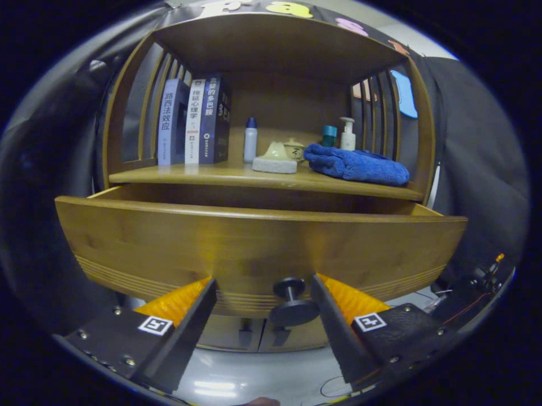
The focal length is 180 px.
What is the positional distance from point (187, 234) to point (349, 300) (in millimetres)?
132

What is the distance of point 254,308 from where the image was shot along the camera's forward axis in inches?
6.19

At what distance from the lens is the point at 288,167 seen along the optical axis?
281 millimetres

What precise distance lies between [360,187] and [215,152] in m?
0.307

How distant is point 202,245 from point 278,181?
128 mm

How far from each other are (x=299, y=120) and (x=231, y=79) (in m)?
0.275

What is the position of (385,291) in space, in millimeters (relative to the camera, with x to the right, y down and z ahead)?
(143, 122, 170)

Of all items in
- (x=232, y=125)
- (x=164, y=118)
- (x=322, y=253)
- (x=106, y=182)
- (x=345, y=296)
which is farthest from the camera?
(x=232, y=125)

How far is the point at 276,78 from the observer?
0.470 metres

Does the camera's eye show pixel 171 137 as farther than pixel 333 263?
Yes

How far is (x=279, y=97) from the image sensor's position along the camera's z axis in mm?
492

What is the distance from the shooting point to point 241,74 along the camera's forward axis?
0.452 m

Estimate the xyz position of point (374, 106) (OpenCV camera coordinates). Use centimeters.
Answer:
(29.4, -31.7, 39.3)

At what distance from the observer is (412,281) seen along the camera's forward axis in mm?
173

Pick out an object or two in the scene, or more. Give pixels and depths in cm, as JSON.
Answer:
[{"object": "drawer", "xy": [259, 242], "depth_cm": 13.9}, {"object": "small jar", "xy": [295, 149], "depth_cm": 43.7}, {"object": "sponge", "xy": [274, 164], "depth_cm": 27.5}]

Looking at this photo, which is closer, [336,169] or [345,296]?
[345,296]

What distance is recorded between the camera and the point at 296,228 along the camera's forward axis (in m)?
0.138

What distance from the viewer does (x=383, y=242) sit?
15.0 centimetres
